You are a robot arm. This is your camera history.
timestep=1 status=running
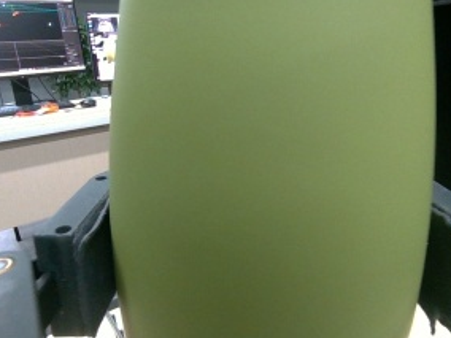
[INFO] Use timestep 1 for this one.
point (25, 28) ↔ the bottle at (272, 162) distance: 185.2 centimetres
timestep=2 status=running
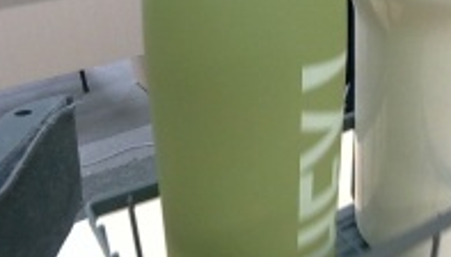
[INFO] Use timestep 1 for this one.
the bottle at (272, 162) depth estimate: 5.5 centimetres
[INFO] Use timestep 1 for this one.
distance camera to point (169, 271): 6.4 centimetres
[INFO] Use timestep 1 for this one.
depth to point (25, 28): 153.8 centimetres
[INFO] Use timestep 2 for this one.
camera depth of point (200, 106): 14.9 centimetres
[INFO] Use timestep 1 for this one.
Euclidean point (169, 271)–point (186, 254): 0.6 centimetres
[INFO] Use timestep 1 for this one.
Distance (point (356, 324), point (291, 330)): 1.3 centimetres
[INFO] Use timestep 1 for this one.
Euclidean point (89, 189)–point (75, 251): 2.1 centimetres
